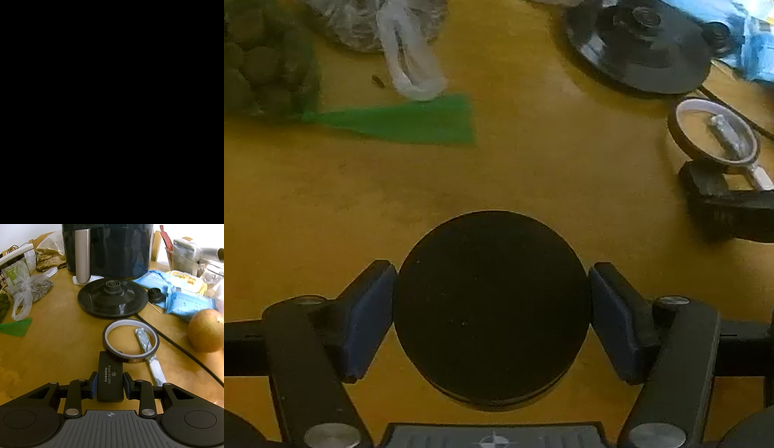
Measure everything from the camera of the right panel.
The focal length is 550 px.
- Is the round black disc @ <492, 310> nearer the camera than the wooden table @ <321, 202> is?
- Yes.
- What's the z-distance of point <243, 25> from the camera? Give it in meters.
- Roughly 0.343 m.
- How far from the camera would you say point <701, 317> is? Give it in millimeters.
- I'd say 96 mm.
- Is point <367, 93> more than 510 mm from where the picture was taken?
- No.
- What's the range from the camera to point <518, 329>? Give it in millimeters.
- 131 mm, roughly.
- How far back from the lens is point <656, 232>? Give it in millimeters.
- Estimated at 383 mm.
